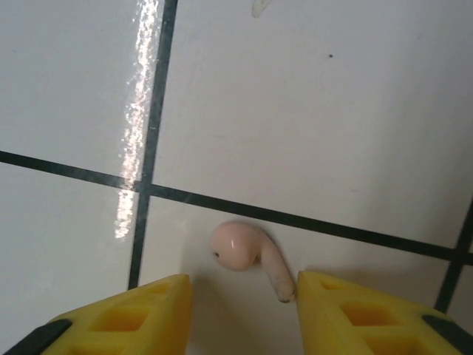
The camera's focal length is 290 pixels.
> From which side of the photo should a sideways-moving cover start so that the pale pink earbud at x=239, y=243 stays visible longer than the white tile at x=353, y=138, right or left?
Right
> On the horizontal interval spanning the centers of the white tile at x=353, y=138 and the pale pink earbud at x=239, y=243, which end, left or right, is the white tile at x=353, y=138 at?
Right
